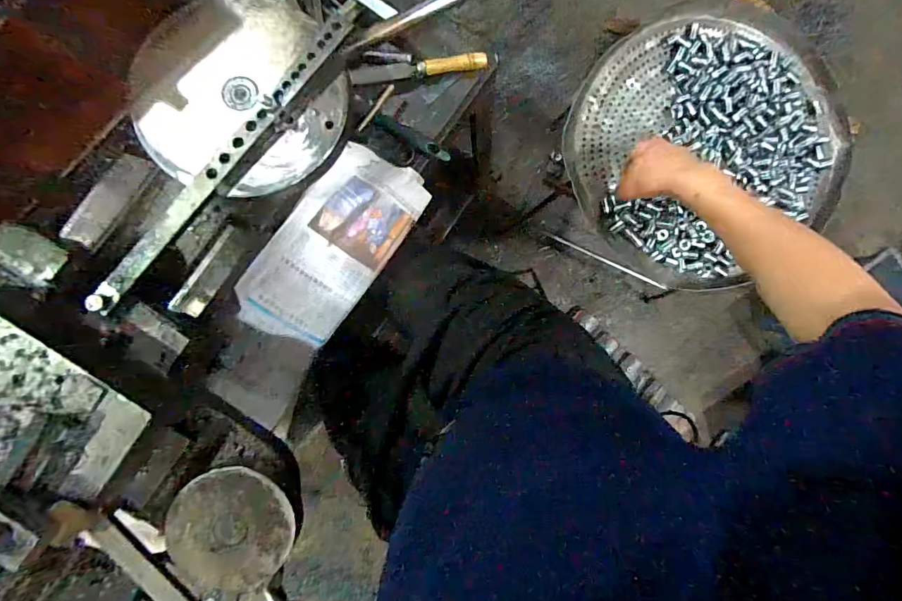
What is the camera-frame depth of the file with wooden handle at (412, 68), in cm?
54.5
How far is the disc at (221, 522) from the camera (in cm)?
36.7
